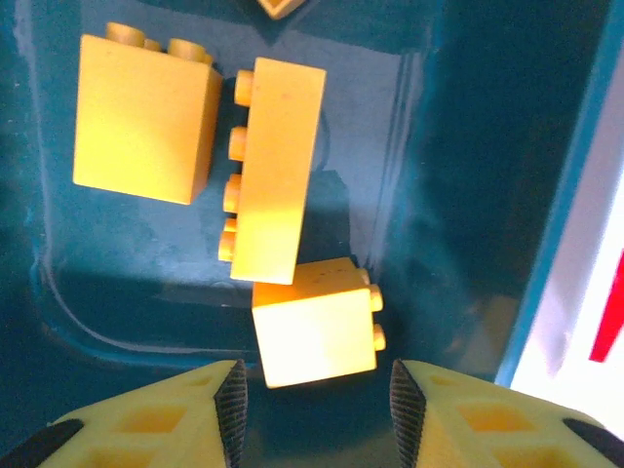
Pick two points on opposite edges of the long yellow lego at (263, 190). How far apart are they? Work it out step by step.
Real size ≈ 6.4 cm
Edge pixels: (249, 281), (284, 62)
Size in the image = √((284 - 249)² + (281 - 62)²) = 222 px
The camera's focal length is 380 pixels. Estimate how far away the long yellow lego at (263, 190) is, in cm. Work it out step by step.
Depth = focal length · real size / size in the image = 380 · 6.4 / 222 = 11.0 cm
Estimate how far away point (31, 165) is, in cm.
12.6
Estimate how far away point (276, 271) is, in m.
0.12
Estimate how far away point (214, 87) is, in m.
0.11
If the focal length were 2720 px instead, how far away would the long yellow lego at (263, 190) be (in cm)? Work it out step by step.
Depth = focal length · real size / size in the image = 2720 · 6.4 / 222 = 78.4 cm
